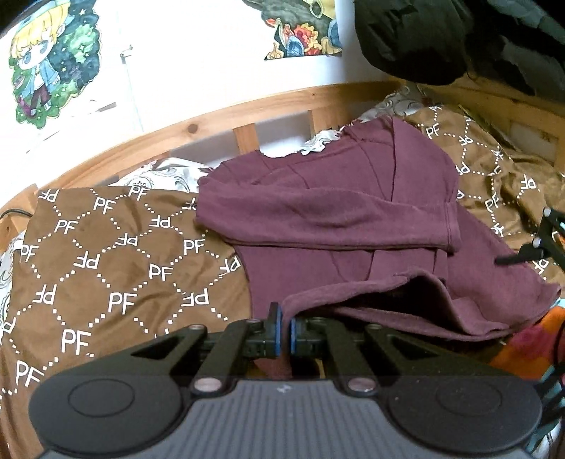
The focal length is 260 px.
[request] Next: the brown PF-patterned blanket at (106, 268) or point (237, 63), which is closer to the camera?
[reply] The brown PF-patterned blanket at (106, 268).
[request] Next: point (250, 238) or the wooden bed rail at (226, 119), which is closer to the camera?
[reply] Point (250, 238).
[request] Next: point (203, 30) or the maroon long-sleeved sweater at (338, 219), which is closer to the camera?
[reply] The maroon long-sleeved sweater at (338, 219).
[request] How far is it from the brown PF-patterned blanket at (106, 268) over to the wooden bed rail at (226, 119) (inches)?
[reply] 15 in.
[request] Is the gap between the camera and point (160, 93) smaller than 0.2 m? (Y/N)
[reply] N.
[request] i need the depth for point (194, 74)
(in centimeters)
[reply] 46 cm.
